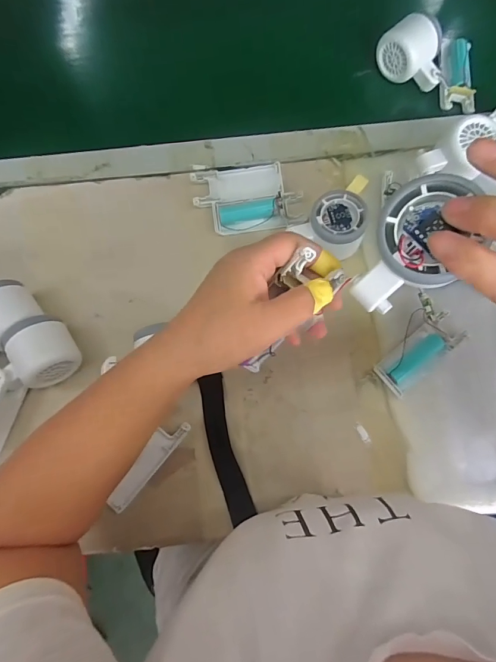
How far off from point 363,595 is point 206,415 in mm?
223

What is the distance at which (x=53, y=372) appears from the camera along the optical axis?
38.9 cm

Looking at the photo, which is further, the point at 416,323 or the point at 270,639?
the point at 416,323

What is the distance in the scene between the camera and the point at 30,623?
8.13 inches

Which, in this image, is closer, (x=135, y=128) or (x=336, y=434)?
(x=336, y=434)

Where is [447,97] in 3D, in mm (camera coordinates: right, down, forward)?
(244, -285, 472)

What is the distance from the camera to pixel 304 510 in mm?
275

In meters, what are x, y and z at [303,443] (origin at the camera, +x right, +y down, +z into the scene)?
(0.057, 0.115, 0.404)

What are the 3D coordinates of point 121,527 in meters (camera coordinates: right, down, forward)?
(-0.121, 0.189, 0.383)

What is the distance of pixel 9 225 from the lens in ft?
1.49

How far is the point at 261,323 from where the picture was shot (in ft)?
0.77

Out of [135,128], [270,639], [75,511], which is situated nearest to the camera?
[270,639]

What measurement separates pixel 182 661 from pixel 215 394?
23.5 cm

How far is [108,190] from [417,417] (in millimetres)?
426

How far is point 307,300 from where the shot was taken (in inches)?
9.38

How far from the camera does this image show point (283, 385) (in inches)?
16.37

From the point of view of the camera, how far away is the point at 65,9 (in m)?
0.62

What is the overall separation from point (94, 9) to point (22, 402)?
2.071 ft

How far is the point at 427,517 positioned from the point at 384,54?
508 mm

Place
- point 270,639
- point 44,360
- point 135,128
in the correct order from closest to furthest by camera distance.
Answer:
point 270,639 < point 44,360 < point 135,128

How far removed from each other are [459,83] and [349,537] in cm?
52.4

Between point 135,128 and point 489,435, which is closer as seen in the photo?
point 489,435

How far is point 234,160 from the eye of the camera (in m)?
0.47
